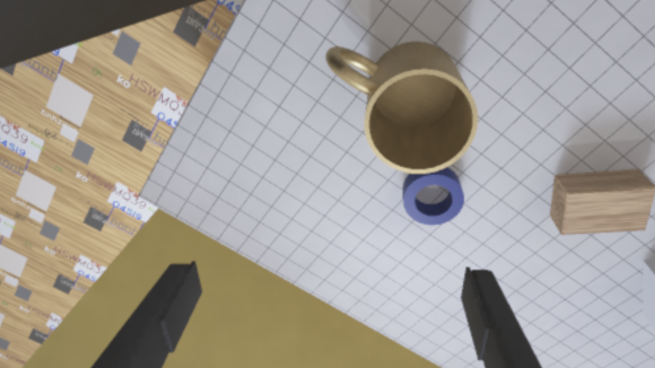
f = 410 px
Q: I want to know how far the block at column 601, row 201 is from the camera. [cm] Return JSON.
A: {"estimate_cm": 31.3}
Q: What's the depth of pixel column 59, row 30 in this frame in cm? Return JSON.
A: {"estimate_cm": 48.7}
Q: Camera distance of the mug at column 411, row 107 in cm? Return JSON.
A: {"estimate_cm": 32.0}
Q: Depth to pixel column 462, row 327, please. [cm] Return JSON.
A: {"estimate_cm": 44.6}
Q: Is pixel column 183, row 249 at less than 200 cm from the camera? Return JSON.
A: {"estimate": true}
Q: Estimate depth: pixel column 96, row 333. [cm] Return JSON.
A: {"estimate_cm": 54.6}
